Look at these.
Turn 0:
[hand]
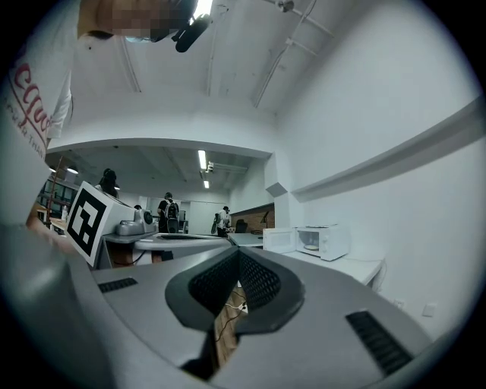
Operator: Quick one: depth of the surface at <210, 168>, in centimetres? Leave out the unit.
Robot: 398
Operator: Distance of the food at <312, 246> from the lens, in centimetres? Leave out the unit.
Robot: 97
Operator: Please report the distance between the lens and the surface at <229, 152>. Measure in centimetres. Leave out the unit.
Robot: 182
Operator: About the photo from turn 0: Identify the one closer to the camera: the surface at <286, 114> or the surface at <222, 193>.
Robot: surface at <286, 114>
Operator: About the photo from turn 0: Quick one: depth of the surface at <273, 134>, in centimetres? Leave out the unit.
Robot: 193
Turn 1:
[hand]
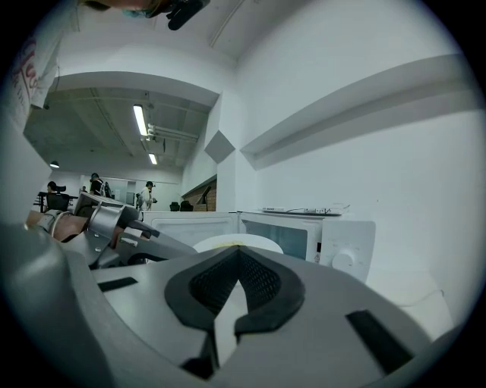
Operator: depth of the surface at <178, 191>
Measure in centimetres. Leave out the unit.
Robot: 492
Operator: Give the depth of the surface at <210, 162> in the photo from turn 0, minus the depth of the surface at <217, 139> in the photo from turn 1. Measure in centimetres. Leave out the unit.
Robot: 284
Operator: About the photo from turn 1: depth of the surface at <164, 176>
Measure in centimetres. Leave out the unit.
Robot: 465
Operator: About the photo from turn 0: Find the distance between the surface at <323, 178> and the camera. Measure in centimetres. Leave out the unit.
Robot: 103
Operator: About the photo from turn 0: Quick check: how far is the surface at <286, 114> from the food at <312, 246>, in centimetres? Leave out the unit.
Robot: 207
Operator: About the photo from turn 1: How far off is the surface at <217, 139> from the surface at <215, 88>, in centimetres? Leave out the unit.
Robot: 63
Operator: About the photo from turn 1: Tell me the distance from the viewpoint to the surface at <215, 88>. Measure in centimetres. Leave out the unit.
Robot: 95
